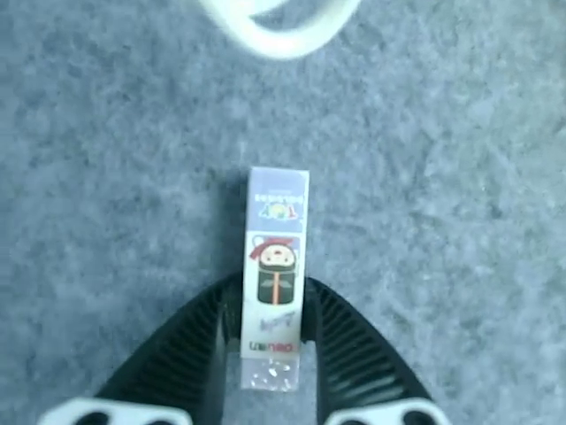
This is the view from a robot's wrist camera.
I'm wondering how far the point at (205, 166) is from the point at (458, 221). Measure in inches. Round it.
Roughly 3 inches
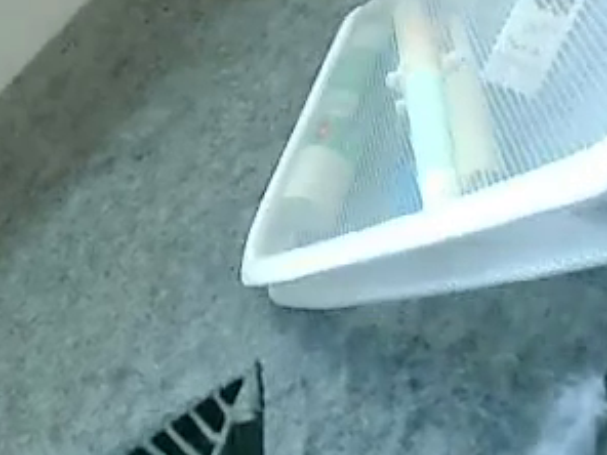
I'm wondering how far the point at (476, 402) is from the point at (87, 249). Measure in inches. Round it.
Roughly 8 inches
